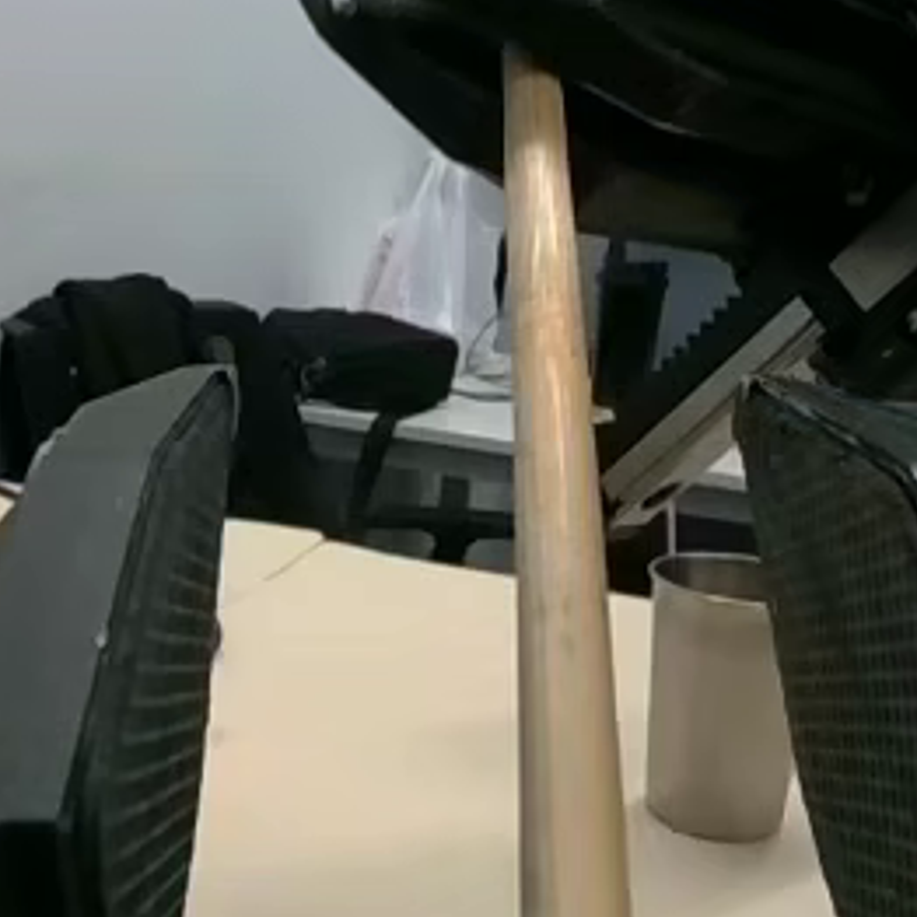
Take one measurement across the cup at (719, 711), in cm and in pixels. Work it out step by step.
Real size ~ 9.5 cm
Endpoints: (719, 554), (719, 841)
Size in the image = 841 - 554 = 287 px
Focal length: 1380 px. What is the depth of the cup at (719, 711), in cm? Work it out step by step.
Depth = focal length * real size / size in the image = 1380 * 9.5 / 287 = 45.7 cm
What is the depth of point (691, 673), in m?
0.45
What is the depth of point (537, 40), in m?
0.14
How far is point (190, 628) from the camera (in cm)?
8.1
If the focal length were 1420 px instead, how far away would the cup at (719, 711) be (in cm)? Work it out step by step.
Depth = focal length * real size / size in the image = 1420 * 9.5 / 287 = 47.0 cm
